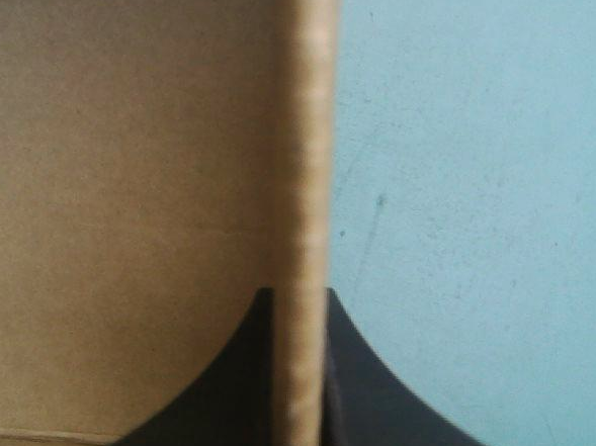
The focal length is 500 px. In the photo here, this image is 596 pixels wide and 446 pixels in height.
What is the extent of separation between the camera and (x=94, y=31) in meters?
0.135

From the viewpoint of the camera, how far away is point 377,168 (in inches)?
14.50

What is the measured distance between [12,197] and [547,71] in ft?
1.254

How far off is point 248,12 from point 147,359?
0.112m

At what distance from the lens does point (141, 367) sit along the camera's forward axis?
0.542 feet

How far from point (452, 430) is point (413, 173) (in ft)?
1.033

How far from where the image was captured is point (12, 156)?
145 millimetres

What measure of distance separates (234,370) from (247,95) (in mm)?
83

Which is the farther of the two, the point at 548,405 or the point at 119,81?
the point at 548,405

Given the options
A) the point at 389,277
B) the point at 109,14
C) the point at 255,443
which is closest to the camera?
the point at 255,443

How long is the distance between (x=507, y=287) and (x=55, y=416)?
0.998 feet

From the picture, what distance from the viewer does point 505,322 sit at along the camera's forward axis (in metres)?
0.365

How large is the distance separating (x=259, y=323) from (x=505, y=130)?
336 millimetres

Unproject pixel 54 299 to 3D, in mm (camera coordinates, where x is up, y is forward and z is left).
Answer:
(-24, 158, 76)

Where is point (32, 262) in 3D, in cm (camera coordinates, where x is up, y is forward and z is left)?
(-1.2, 15.5, 8.1)

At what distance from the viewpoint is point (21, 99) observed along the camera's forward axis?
0.461 ft

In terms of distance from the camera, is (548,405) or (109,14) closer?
(109,14)

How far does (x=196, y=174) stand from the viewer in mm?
146

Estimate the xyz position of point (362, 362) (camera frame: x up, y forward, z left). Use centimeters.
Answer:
(-2.4, 8.8, -1.1)

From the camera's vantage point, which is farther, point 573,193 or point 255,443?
point 573,193

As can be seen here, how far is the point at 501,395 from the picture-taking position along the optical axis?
36.0 cm

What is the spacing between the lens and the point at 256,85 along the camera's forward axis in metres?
0.139

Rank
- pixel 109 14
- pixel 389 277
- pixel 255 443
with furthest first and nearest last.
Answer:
pixel 389 277
pixel 109 14
pixel 255 443
